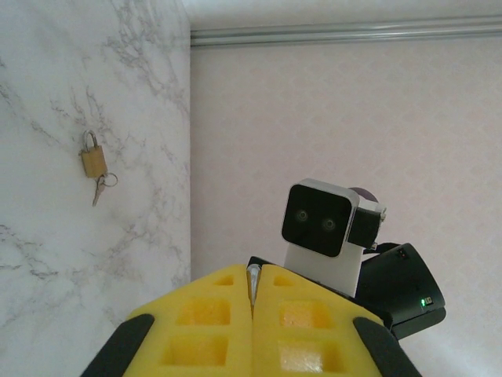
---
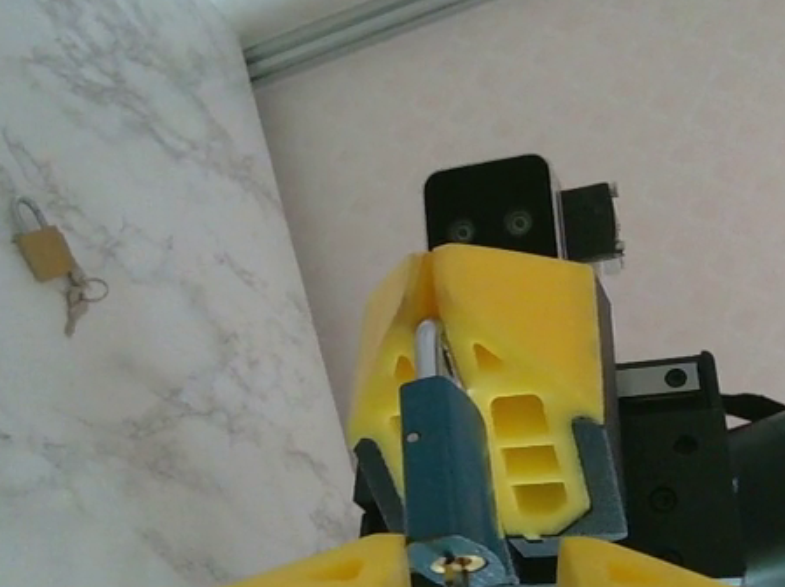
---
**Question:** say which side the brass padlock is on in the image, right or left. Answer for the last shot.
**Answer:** left

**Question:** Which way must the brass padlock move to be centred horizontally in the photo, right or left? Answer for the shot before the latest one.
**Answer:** right

